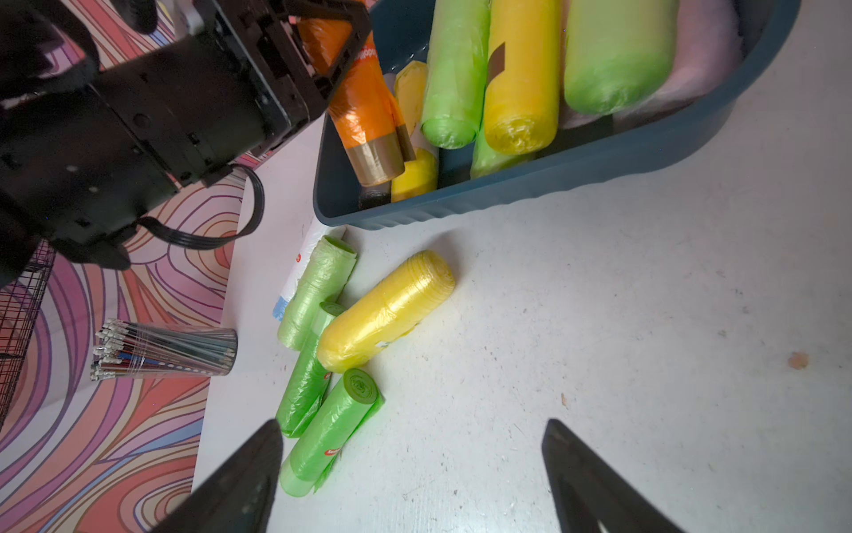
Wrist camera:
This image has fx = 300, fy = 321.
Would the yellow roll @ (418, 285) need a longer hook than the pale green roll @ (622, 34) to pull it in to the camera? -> yes
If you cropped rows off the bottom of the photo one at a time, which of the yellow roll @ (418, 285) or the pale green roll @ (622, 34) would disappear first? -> the yellow roll
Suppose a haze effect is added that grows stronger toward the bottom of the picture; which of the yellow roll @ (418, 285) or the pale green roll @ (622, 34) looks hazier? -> the yellow roll
